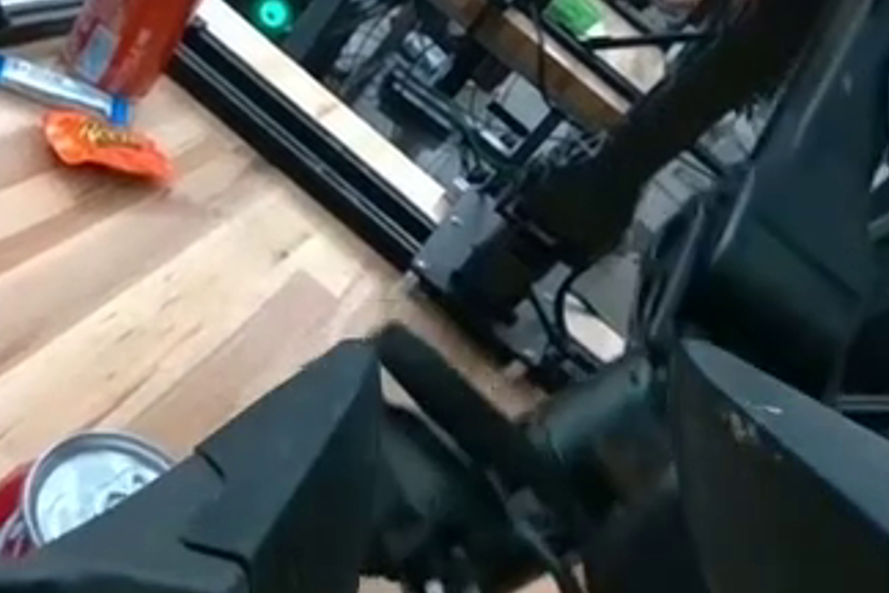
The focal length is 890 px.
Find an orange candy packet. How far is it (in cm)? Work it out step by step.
Location: (83, 138)
Endpoints: (44, 131), (165, 158)
Size in pixels = sqrt((165 - 44)^2 + (158 - 131)^2) = 124 px
Physical size ≈ 7.7 cm
Distance = focal length * physical size / size in pixels = 890 * 7.7 / 124 = 55.3 cm
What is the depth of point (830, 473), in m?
0.07
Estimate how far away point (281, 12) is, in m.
2.18
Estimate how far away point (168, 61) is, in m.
0.63
